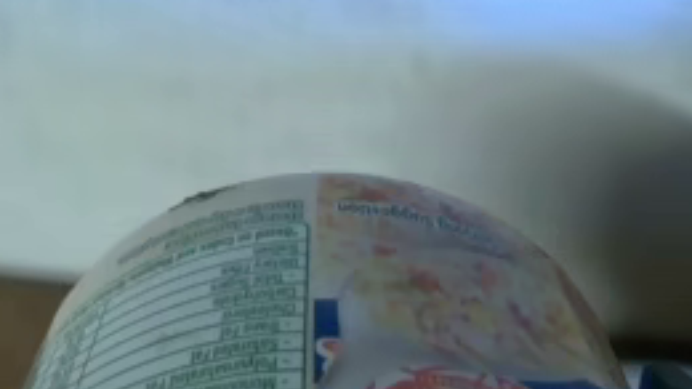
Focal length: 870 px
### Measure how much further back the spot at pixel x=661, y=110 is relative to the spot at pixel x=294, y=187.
Around 73 millimeters

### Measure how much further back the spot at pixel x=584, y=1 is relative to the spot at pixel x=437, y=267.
Around 64 millimeters

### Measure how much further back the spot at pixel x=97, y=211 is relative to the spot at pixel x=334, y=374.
Around 221 millimeters

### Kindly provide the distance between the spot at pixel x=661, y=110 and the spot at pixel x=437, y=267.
Around 100 millimeters

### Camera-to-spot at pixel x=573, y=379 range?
Around 75 millimeters

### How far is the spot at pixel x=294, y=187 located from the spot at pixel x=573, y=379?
Around 34 millimeters

